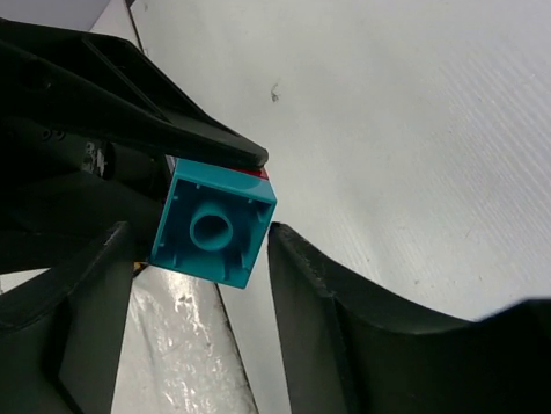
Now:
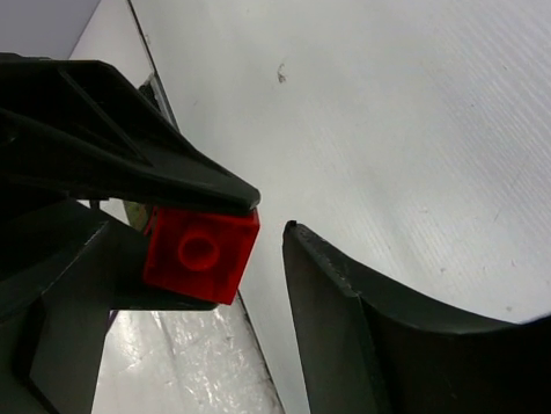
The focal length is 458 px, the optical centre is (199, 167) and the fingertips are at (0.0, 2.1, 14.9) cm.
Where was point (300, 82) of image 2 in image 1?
[292, 102]
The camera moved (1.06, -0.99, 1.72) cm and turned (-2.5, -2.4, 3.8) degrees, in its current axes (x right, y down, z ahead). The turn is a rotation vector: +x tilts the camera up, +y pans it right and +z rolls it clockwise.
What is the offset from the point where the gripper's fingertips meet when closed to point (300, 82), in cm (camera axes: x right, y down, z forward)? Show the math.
Match in image 1: (292, 102)
Lens distortion: small
Corrected for the turn = (292, 102) rotated by (2.5, 2.4, -3.8) degrees = (308, 74)
Shift in x = 308 - 300 = 8 px, too small to triangulate
Depth ≈ 37.5 cm
Right of the camera = (x - centre x) × depth / focal length = (300 - 199) × 37.5 / 458 = 8.3 cm
Down from the camera = (y - centre y) × depth / focal length = (82 - 167) × 37.5 / 458 = -7.0 cm
From the fingertips = (right, down, depth) - fingertips = (8.3, -7.0, 37.5) - (0.0, 2.1, 14.9) = (8.3, -9.1, 22.6) cm
Is that point where the fingertips would close? no
